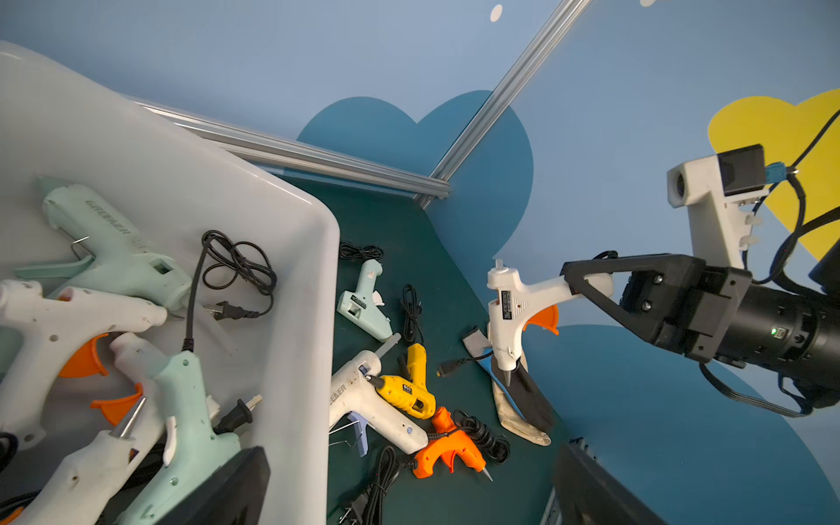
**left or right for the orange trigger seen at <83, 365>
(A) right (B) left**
B

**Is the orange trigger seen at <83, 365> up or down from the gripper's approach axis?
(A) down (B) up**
A

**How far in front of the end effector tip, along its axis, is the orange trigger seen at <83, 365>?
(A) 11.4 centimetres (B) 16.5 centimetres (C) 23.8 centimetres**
A

